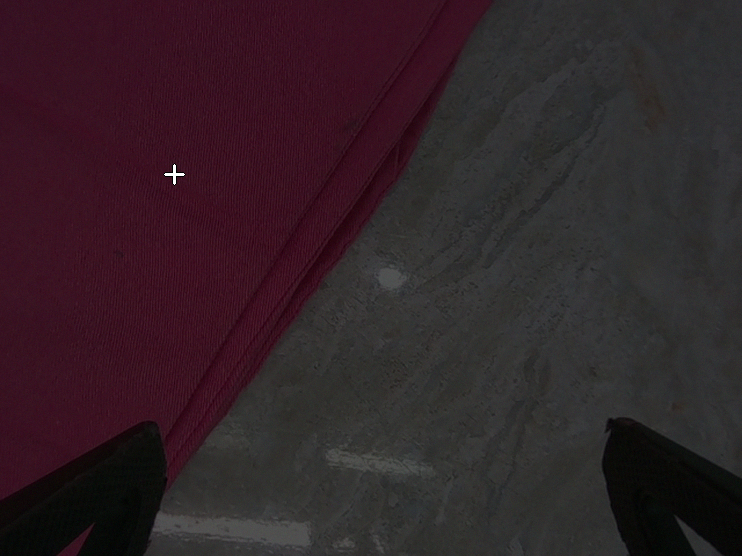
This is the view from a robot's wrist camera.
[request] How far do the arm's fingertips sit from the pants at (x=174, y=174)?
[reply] About 187 millimetres
